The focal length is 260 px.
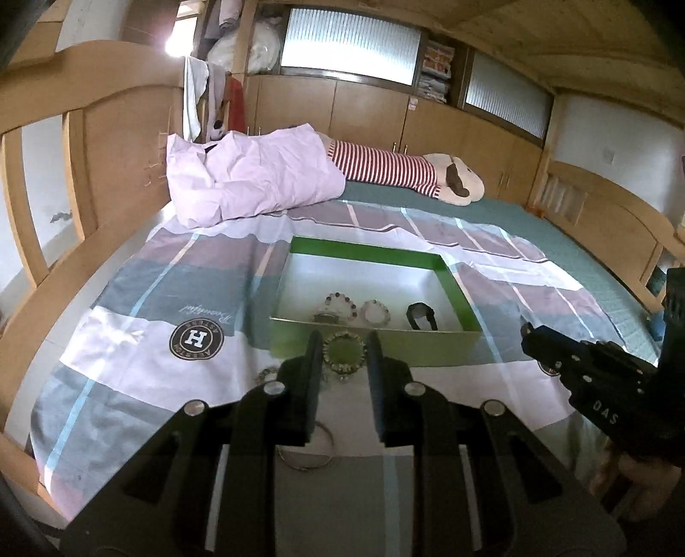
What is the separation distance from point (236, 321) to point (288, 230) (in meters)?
0.32

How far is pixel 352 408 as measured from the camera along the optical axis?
276mm

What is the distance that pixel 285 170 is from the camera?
0.69m

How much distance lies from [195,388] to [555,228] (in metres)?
1.84

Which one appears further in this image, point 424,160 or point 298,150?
point 424,160

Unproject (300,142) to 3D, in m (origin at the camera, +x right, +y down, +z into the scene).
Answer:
(-0.138, -0.424, 0.783)

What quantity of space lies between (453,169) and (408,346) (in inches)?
41.71

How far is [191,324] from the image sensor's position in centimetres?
33.2

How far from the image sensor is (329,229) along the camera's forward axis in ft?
2.18

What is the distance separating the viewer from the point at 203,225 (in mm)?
559

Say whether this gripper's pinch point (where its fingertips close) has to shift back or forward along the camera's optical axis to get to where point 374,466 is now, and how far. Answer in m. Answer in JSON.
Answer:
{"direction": "forward", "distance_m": 0.086}

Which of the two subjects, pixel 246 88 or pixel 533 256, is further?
pixel 246 88

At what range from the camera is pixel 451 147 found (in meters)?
1.28

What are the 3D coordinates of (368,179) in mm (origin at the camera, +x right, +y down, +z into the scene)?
(116, -406, 1109)

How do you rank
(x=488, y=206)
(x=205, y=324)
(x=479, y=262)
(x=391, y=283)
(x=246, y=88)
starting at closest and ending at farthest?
(x=205, y=324), (x=391, y=283), (x=479, y=262), (x=246, y=88), (x=488, y=206)

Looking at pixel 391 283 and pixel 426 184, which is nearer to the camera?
pixel 391 283

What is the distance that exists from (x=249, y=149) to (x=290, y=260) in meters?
0.44

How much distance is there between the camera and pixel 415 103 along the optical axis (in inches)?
45.01

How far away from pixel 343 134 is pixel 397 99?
0.35m

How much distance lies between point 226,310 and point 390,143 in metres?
1.23

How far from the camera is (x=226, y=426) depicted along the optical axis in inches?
2.51

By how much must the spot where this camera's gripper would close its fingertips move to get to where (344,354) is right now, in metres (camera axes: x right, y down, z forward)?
(0.001, 0.004, -0.011)

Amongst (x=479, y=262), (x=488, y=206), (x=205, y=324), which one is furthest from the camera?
(x=488, y=206)

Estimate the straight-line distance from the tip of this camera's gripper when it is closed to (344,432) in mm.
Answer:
183

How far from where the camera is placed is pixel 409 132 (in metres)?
1.23

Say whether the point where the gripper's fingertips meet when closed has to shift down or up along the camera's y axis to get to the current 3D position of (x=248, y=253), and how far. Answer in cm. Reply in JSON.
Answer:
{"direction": "up", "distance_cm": 7.2}

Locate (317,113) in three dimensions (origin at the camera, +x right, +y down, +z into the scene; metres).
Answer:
(-0.125, -0.791, 1.143)
